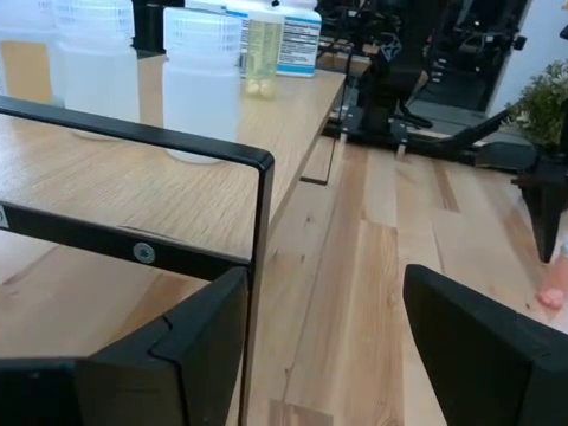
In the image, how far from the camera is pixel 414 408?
24.5cm

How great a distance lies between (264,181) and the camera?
103 mm

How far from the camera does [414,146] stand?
70.3 cm

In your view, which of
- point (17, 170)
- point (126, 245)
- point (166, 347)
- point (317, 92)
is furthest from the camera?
point (317, 92)

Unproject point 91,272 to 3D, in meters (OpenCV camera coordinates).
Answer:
(-0.160, 0.050, 0.319)

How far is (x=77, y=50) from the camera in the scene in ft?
0.536

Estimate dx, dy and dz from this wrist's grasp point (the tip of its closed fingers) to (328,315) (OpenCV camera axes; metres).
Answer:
(0.024, 0.063, 0.202)

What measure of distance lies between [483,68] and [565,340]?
349.1cm

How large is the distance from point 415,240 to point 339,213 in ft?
0.310

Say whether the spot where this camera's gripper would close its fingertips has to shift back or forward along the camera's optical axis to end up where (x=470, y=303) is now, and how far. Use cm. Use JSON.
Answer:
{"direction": "back", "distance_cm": 3.2}

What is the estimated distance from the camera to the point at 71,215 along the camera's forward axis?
12.7cm

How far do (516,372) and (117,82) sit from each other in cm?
18.1

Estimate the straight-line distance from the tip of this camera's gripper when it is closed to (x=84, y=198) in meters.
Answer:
0.091

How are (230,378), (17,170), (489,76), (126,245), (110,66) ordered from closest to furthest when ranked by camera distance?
(230,378) < (126,245) < (17,170) < (110,66) < (489,76)

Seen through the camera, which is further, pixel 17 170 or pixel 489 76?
pixel 489 76

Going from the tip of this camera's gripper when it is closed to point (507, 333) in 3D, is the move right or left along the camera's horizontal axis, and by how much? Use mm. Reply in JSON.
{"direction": "right", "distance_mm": 27}

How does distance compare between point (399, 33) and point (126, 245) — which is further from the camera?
point (399, 33)

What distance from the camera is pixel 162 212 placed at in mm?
136

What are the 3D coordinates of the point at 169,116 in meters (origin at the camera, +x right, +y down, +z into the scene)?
(-0.049, -0.042, 0.166)

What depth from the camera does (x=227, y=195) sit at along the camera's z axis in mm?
152

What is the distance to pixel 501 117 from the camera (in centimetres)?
60.7

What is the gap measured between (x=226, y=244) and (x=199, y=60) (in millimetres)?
76

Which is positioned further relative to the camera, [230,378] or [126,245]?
[126,245]

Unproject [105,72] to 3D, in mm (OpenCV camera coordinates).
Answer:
(-78, -62, 169)

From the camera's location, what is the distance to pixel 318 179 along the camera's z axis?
0.546 metres

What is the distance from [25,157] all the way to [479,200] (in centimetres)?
56.2

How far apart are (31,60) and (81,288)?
0.180 metres
